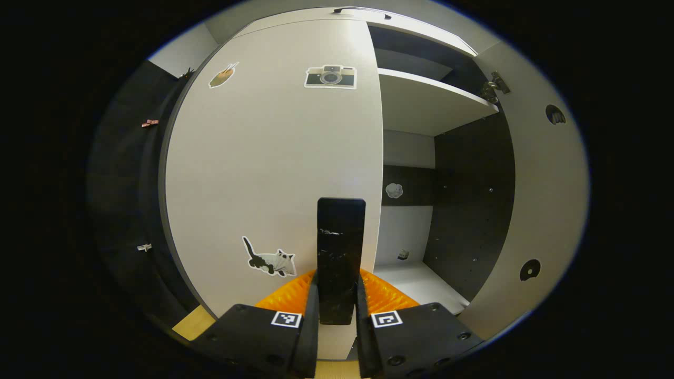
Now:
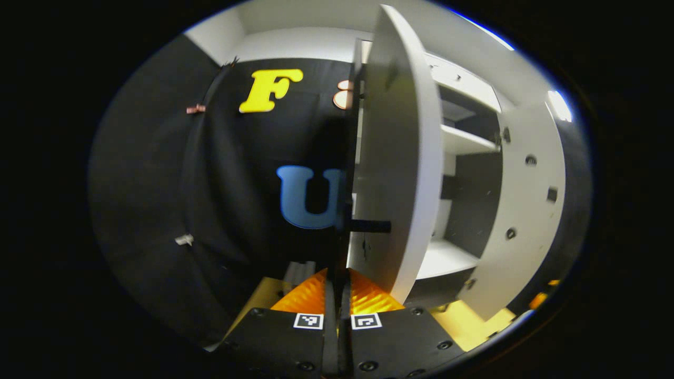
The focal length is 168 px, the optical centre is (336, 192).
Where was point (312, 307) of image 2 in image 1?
on the gripper
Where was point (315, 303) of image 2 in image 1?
on the gripper
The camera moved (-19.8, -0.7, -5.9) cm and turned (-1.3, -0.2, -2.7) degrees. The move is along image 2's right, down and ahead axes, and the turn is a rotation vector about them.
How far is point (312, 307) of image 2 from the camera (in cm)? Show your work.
Same point in image 1: it moves with the camera, so can't triangulate
Depth by eye ≈ 7.4 cm
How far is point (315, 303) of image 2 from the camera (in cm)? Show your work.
Same point in image 1: it moves with the camera, so can't triangulate
Depth by eye ≈ 7.9 cm
